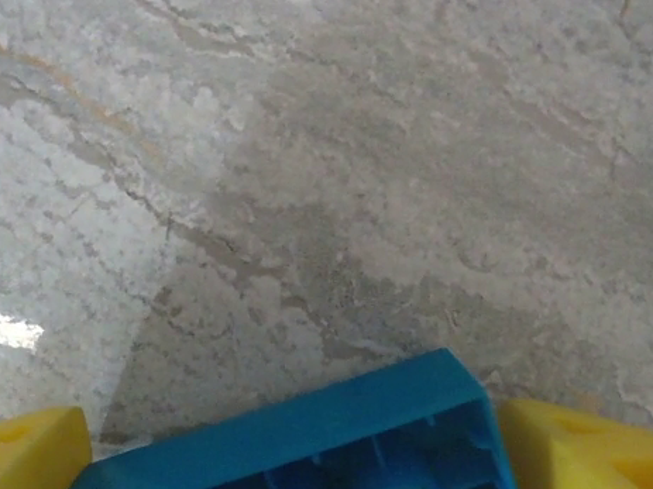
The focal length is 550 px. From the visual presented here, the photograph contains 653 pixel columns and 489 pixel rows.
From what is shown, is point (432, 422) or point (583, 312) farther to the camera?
point (583, 312)

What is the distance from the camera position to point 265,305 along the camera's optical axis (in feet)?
0.309

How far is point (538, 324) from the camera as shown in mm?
97

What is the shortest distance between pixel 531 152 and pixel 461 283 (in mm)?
25

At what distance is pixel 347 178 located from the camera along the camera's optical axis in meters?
0.092

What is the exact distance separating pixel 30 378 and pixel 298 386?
0.047 metres

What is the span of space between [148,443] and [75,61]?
6.7 cm

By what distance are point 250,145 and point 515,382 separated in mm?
61

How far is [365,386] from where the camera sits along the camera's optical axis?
0.087m

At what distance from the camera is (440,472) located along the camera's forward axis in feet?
0.246

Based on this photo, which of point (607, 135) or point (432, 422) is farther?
point (607, 135)

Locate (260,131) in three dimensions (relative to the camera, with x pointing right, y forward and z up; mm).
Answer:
(-11, 91, 19)

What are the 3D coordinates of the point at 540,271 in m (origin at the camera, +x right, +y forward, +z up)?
(0.036, 0.096, -0.004)

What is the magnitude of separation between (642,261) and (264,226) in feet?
0.210

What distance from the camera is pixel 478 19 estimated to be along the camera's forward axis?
0.090 m

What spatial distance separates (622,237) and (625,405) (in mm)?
29

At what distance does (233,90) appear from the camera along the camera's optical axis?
9.0 cm

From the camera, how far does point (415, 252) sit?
0.095m

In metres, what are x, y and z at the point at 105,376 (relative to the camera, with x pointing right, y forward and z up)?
(-0.039, 0.094, -0.023)

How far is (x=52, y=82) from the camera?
8.8 centimetres
